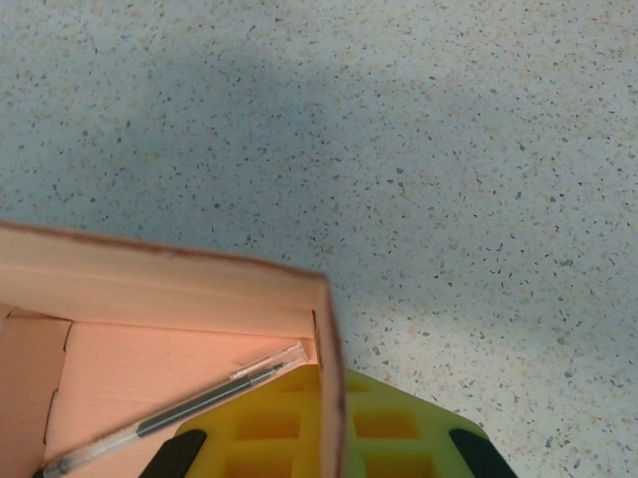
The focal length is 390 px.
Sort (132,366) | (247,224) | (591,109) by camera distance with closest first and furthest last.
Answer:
(132,366)
(247,224)
(591,109)

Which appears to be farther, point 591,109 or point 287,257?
point 591,109

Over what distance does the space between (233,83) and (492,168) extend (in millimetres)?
171

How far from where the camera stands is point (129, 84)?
0.249 metres

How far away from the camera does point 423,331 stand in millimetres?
211

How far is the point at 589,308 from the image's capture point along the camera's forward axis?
21.5cm

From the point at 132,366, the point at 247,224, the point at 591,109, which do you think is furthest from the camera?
the point at 591,109

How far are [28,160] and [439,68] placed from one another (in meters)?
0.264

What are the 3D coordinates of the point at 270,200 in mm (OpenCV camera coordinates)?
(-29, -25, 230)

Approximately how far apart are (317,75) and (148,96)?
0.109 meters

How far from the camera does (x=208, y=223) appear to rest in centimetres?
22.6

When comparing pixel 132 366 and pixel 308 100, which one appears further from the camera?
pixel 308 100

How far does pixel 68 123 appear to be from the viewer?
24.2 cm

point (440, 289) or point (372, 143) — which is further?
point (372, 143)

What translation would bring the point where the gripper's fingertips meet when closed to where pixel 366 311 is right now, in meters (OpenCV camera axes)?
(0.024, 0.003, 0.121)

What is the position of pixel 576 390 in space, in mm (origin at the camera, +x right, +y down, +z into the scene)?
(135, 78, 204)

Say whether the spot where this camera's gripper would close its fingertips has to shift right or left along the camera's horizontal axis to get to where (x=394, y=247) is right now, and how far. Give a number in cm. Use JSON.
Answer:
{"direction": "right", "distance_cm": 4.1}

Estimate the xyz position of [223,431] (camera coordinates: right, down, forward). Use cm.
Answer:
(-1.6, 3.1, 6.3)

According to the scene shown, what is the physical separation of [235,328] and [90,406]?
8.6 centimetres

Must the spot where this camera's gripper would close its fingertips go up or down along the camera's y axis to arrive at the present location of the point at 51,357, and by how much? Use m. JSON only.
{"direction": "down", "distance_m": 0.021}

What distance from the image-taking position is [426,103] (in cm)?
24.6

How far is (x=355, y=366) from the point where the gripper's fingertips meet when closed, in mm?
119

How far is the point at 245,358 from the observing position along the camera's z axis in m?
0.200

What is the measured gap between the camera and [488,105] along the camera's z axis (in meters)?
0.246

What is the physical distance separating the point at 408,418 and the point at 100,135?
0.815ft

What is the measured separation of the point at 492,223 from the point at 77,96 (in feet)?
0.884

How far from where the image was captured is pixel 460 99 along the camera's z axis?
24.7cm
